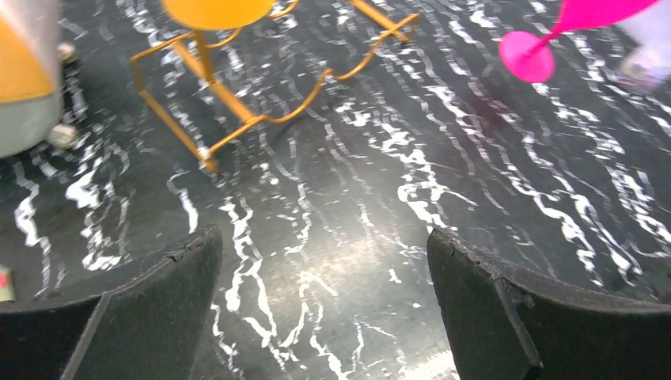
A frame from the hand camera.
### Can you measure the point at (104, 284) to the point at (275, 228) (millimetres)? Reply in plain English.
The distance separating the point at (104, 284) and the point at (275, 228) is roughly 274 mm.

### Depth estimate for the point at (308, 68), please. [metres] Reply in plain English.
In camera coordinates, the point at (308, 68) has a depth of 0.458 m.

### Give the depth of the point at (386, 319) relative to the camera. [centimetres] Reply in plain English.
In camera coordinates, the point at (386, 319) has a depth of 33.0 cm.

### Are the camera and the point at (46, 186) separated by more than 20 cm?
yes

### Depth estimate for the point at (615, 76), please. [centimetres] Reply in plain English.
In this image, the depth of the point at (615, 76) is roughly 52.3 cm.

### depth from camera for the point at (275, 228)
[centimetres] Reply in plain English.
From the viewpoint of this photo, the point at (275, 228) is 35.6 cm away.

